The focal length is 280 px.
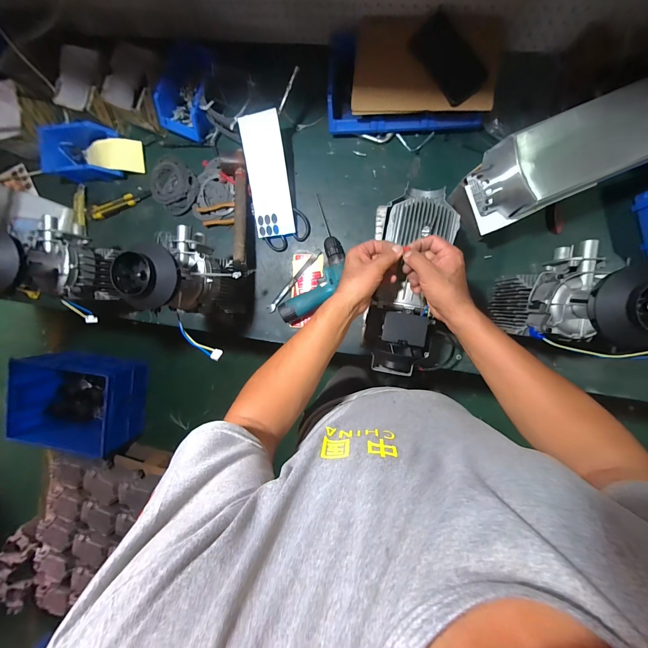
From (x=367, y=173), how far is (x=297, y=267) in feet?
0.96

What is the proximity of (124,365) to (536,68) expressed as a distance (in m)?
1.86

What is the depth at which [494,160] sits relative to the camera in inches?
20.79

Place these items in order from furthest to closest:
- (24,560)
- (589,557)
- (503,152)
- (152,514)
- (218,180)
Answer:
(24,560) → (218,180) → (503,152) → (152,514) → (589,557)

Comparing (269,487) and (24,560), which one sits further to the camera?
(24,560)

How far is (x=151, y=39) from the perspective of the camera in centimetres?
66.1

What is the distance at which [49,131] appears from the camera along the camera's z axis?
0.71m

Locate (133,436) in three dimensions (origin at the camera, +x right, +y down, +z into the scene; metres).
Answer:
(-1.045, 0.614, 1.532)

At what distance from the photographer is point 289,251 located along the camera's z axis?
731 mm

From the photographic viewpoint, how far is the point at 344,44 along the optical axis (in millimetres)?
603

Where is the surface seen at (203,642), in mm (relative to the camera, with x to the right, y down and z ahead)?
(-53, 140, 123)

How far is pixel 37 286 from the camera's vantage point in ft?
1.94

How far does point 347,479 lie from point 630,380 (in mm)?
832

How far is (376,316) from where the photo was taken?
586mm

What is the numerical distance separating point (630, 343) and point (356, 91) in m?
0.68

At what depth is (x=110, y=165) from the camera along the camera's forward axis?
0.75m

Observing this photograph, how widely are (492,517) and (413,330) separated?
0.37 meters

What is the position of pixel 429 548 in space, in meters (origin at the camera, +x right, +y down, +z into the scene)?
(0.059, 0.125, 0.156)

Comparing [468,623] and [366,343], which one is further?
[366,343]

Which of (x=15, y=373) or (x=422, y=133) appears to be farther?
(x=15, y=373)

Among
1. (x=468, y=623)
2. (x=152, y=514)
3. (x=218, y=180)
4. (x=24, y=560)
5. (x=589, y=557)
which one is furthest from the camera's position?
(x=24, y=560)

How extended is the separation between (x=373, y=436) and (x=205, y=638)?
175mm

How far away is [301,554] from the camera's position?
0.16m
